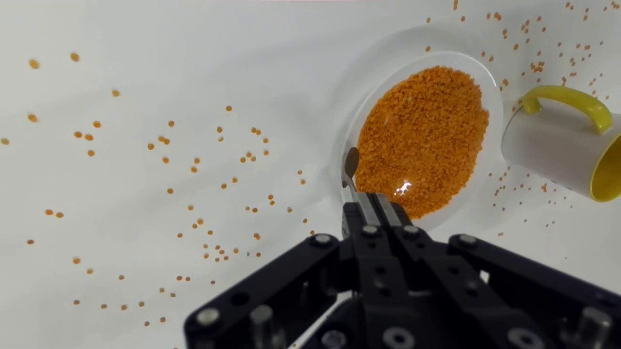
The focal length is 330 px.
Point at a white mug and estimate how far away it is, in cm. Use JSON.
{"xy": [552, 140], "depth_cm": 32.5}
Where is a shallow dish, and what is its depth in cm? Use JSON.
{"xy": [494, 134], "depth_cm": 33.6}
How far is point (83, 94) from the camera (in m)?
0.214
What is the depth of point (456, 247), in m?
0.117
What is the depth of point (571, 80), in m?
0.378
